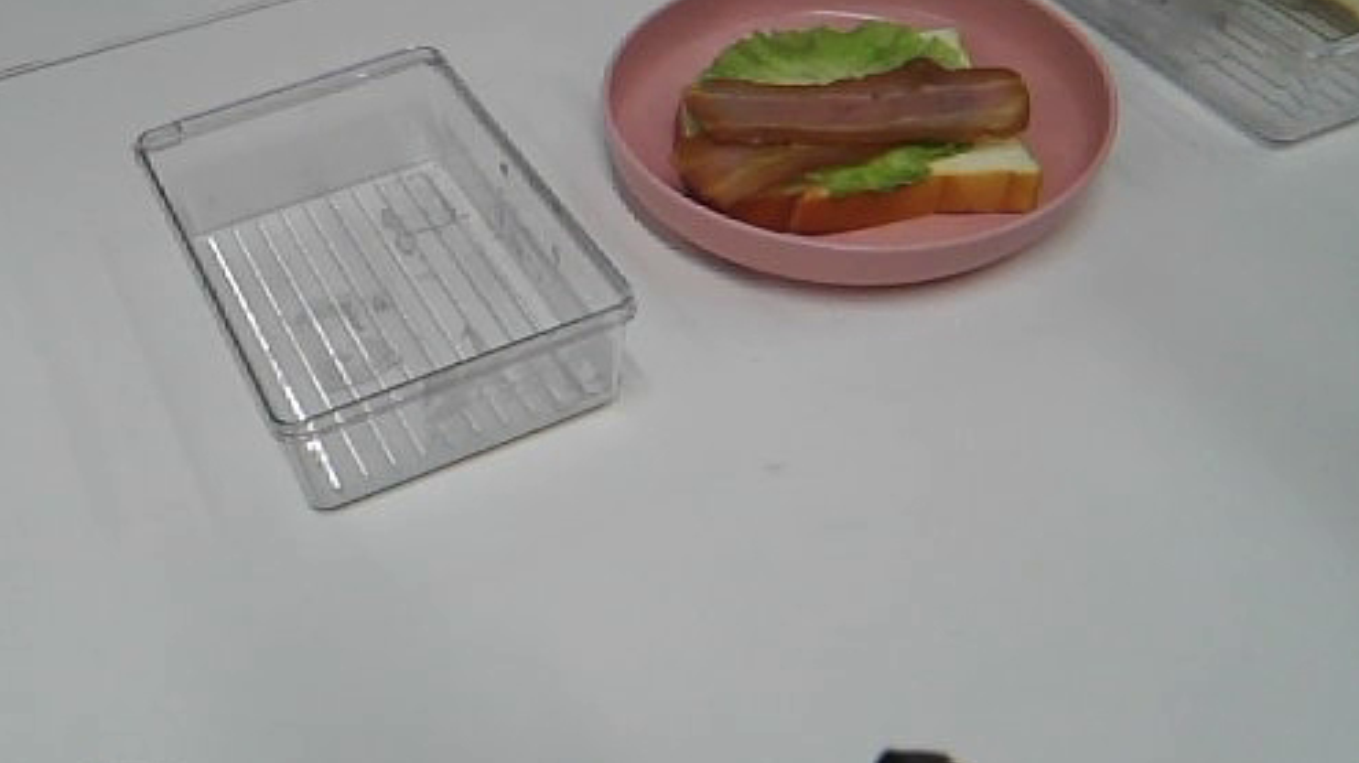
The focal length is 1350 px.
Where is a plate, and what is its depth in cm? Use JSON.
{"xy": [1006, 26], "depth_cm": 60.4}
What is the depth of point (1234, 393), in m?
0.485
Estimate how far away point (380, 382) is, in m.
0.517
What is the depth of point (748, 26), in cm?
63.6
